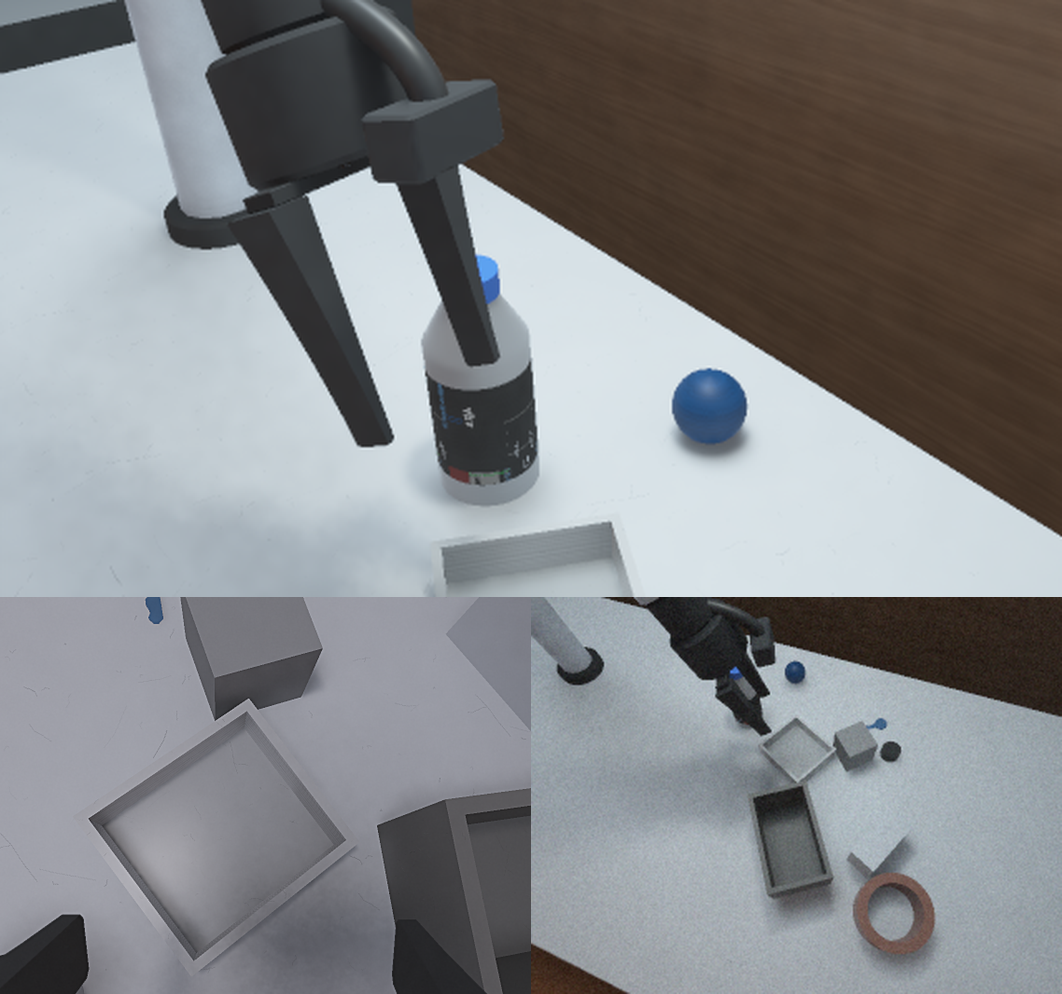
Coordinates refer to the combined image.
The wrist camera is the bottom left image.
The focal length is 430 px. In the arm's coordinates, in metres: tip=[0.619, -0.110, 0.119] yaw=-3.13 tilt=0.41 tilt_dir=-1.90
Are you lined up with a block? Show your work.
Block: pixel (250, 648)
Going straight down, the gripper lands at: (227, 912)
Error right in the picture ≈ 0.005 m
Error up in the picture ≈ 0.122 m
Picture right, in the arm's axes = (cos(yaw), sin(yaw)) = (cos(-3.13), sin(-3.13)) = (-1.000, -0.012)
Picture up, in the arm's axes = (-sin(yaw), cos(yaw)) = (0.012, -1.000)
Move = error right × picture right + error up × picture up = 0.005 × (-1.000, -0.012) + 0.122 × (0.012, -1.000) = (-0.004, -0.122) m
Target = tip + move = (0.619, -0.110) + (-0.004, -0.122) = (0.615, -0.232) m
Distance to move = √((-0.004)² + (-0.122)²) = 0.122 m
Lined up (within 0.02 m)? 0.122 ≥ 0.02, so no
